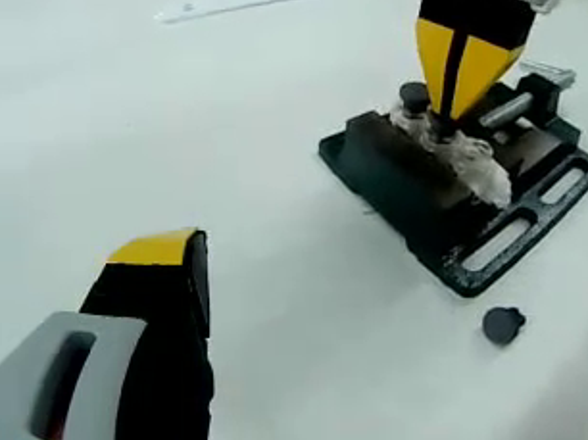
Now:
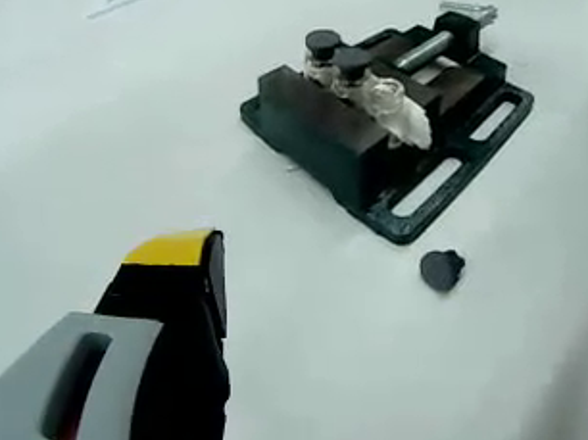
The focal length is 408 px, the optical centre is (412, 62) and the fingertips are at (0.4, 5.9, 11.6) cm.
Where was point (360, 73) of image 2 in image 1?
[450, 131]
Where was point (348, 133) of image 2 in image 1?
[434, 187]
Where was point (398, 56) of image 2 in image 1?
[483, 114]
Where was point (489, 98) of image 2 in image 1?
[560, 163]
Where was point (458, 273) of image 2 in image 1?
[518, 329]
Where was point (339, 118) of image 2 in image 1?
[424, 170]
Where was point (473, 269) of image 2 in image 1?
[533, 327]
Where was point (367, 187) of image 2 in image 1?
[443, 240]
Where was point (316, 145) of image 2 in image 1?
[397, 192]
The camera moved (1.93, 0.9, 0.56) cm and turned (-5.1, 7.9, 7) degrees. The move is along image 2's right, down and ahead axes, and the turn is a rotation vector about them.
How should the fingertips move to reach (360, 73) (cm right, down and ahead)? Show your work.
Match in image 1: (450, 131)
Lens distortion: small
Without the rotation = (450, 131) rotated by (5.1, -7.9, -7) degrees = (399, 92)
Shift in x = 399 - 360 = 39 px
Pixels from centre = 399 - 412 = -13 px
Depth = (focal length × move right - pixels from centre × move ahead) / shift = (408 × 1.93 - (-13) × 0.56) / 39 = (787.44 - (-7.28)) / 39 = 794.72 / 39 = 20.4 cm
Right of the camera = (x - centre x) × depth / focal length = (360 - 412) × 20.4 / 408 = -2.6 cm
Down from the camera = (y - centre y) × depth / focal length = (73 - 62) × 20.4 / 408 = 0.5 cm
Offset = (right, down, depth) - fingertips = (-2.6, 0.5, 20.4) - (0.4, 5.9, 11.6) = (-3.0, -5.4, 8.8) cm
If I closed now, would that point be between the fingertips? no
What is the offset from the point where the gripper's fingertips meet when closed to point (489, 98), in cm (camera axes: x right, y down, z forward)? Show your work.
Match in image 1: (560, 163)
Lens distortion: too large to triangulate
Estimated depth ≈ 27.0 cm
Right of the camera = (x - centre x) × depth / focal length = (489 - 412) × 27.0 / 408 = 5.1 cm
Down from the camera = (y - centre y) × depth / focal length = (98 - 62) × 27.0 / 408 = 2.4 cm
Offset = (right, down, depth) - fingertips = (5.1, 2.4, 27.0) - (0.4, 5.9, 11.6) = (4.7, -3.5, 15.4) cm
If I closed now, would that point be between the fingertips? no
